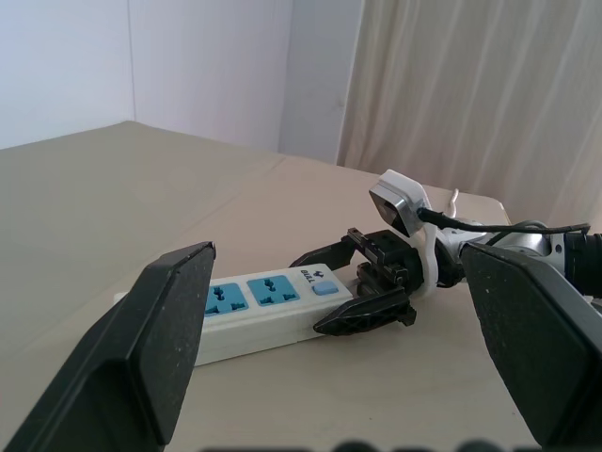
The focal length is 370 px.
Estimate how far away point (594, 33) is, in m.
1.221
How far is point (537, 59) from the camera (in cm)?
129.6
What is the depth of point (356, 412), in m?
0.249
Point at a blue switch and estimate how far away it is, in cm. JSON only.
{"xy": [324, 287], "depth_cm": 30.9}
